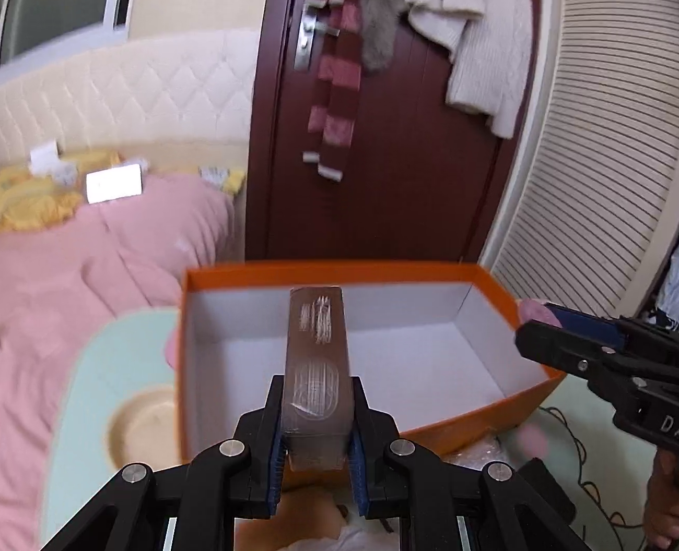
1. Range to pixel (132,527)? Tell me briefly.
Roughly 1.5 inches.
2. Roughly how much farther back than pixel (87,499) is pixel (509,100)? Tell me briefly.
23.6 inches, approximately.
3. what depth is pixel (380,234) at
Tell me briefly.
It's 39.7 inches away.
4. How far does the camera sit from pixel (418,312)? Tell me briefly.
Approximately 10.7 inches.
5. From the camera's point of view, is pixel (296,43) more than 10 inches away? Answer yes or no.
yes
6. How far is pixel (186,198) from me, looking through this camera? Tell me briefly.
25.5 inches or so.
